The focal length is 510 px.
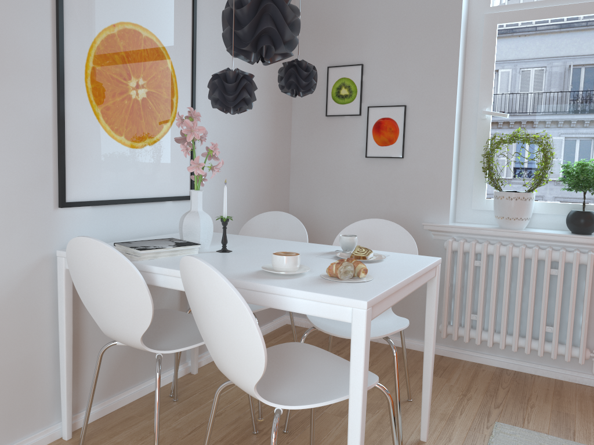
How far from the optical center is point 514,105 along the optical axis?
300 cm

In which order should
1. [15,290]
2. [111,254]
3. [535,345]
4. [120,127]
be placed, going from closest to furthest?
[111,254] < [15,290] < [120,127] < [535,345]

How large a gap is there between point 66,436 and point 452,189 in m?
2.39

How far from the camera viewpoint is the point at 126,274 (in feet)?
5.45

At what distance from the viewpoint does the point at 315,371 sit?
1690mm

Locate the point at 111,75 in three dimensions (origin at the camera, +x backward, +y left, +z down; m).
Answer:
(-2.18, 0.72, -0.60)

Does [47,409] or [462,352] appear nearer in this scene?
[47,409]

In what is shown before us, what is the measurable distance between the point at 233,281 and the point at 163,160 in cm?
111

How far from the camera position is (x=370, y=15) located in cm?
322

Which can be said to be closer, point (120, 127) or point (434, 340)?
point (434, 340)

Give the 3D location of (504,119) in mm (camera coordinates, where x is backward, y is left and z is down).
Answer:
(-3033, -1314, -577)

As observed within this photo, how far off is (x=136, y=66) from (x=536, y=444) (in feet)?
7.70

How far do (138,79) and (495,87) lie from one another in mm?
2053

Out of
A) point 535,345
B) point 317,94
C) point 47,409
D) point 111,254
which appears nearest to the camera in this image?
point 111,254

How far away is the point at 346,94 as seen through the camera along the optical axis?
3332mm

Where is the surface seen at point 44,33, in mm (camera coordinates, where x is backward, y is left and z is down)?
(-1910, 880, -682)

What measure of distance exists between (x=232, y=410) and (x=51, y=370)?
0.80m

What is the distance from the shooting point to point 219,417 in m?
2.28

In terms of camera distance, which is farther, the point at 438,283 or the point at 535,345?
the point at 535,345

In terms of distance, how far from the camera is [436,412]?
2391 millimetres

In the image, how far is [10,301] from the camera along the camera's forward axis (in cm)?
187

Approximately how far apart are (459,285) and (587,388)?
819 mm

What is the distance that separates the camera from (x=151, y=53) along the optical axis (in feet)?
7.76
